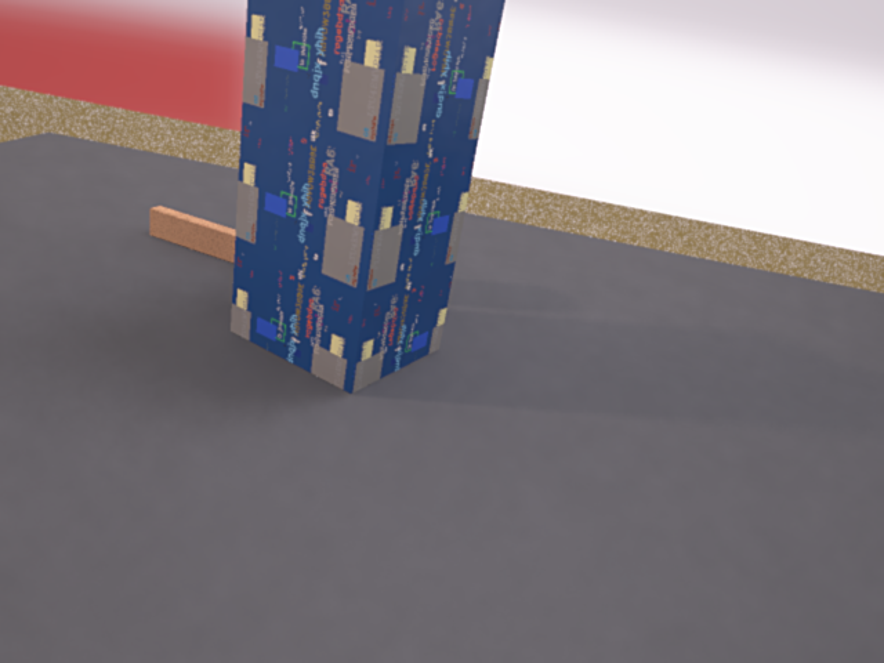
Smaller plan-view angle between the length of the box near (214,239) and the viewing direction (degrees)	71
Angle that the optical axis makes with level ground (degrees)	24
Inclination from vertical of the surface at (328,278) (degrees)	0
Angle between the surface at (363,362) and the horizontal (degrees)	90
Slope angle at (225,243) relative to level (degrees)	90
